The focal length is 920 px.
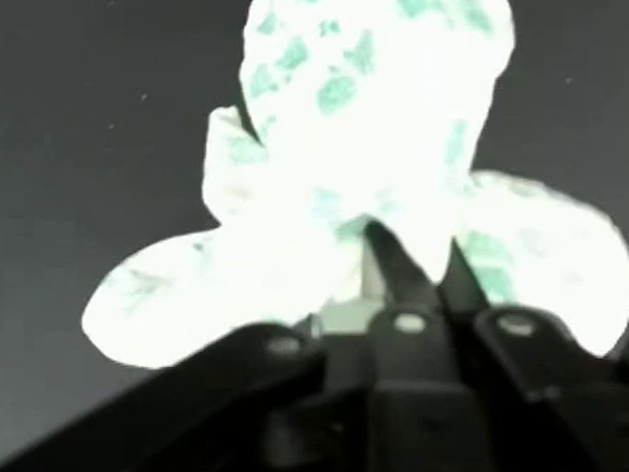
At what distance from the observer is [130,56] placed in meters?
0.356

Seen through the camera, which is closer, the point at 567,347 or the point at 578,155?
the point at 567,347

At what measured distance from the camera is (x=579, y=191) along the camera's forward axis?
38.8 cm

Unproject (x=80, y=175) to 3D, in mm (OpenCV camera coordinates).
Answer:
(-100, -26, 385)

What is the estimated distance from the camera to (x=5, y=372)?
17.45 inches

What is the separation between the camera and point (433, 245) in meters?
0.158

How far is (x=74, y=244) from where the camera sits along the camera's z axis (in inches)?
15.89

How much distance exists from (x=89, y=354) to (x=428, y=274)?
0.317 m

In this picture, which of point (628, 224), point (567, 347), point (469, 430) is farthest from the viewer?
point (628, 224)

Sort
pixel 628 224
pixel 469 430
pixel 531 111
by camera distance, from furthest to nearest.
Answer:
pixel 628 224 > pixel 531 111 > pixel 469 430

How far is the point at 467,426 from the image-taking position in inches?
3.95

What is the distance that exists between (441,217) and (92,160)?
24.5cm

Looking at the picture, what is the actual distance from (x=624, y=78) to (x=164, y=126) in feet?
0.600

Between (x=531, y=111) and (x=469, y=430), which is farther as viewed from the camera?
(x=531, y=111)

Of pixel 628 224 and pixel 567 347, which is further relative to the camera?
pixel 628 224

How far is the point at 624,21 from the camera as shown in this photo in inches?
13.77

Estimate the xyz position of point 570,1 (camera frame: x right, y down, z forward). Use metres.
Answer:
(0.095, -0.088, 0.346)

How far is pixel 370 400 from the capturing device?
10.8 centimetres

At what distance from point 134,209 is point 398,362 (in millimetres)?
289

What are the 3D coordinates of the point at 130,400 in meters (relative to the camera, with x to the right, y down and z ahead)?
(-0.022, 0.019, 0.108)

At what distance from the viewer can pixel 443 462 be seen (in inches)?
3.70

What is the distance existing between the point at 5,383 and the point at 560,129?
0.286 meters

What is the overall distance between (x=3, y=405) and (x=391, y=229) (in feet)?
1.134
